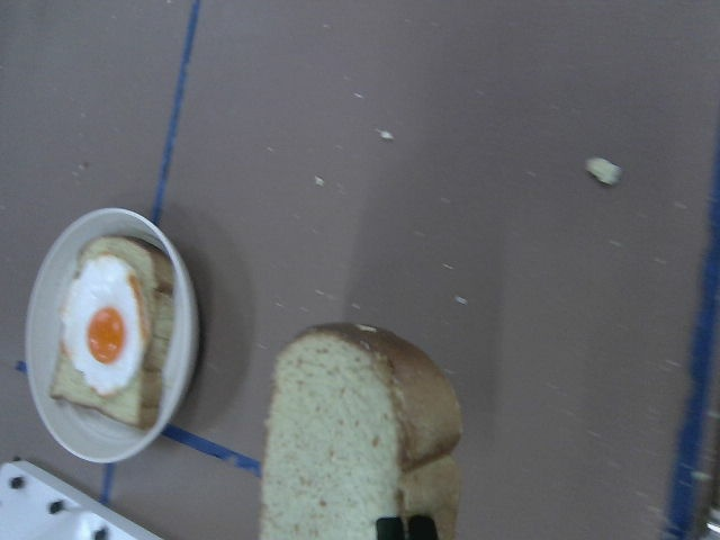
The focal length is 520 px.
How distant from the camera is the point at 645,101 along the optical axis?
27.4 centimetres

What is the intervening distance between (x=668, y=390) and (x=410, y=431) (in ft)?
0.580

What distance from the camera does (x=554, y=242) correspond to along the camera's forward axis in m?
0.288

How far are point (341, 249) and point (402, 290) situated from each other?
0.054 meters

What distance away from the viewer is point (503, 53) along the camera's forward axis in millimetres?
314

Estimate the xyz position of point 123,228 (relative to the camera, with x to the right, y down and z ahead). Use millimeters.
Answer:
(-198, -33, 432)

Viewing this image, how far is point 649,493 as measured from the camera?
254 mm

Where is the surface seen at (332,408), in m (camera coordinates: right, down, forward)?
(-0.009, 0.043, 0.158)

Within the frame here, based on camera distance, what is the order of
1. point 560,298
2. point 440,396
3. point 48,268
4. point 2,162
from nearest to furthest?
point 440,396 < point 560,298 < point 48,268 < point 2,162

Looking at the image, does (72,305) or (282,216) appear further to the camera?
(72,305)

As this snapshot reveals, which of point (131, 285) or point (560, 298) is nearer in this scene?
point (560, 298)

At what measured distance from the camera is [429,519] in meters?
0.145

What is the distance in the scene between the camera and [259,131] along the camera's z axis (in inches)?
15.68

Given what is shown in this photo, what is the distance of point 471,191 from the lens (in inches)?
12.33

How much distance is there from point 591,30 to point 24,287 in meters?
0.547

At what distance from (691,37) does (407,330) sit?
0.718 ft

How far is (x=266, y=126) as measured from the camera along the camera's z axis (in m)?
0.396

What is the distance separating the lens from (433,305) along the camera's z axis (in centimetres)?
31.6

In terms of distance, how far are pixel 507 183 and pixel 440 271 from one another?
0.065 meters

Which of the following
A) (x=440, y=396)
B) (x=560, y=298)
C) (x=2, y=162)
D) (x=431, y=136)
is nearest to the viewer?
(x=440, y=396)

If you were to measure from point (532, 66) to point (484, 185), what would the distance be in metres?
0.074

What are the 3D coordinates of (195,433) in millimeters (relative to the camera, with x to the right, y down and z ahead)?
(-126, 126, 395)

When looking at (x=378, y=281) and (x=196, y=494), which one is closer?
(x=378, y=281)
